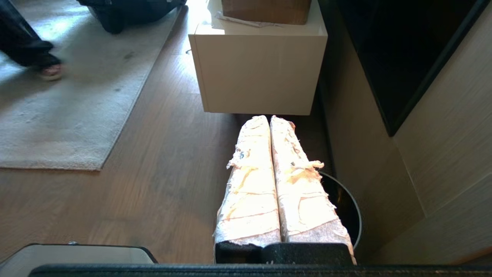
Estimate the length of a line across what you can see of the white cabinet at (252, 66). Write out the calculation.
Real span ≈ 39.0 cm
Opposite edges: (196, 76), (323, 55)
Span in the image = √((323 − 196)² + (76 − 55)²) = 129 px
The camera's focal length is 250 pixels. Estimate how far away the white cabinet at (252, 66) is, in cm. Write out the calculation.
Depth = focal length × real span ÷ span in the image = 250 × 39.0 ÷ 129 = 75.6 cm
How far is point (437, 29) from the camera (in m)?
0.359
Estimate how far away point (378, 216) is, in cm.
50.3
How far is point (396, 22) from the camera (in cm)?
46.9
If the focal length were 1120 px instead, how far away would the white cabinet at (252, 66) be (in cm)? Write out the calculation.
Depth = focal length × real span ÷ span in the image = 1120 × 39.0 ÷ 129 = 338.6 cm
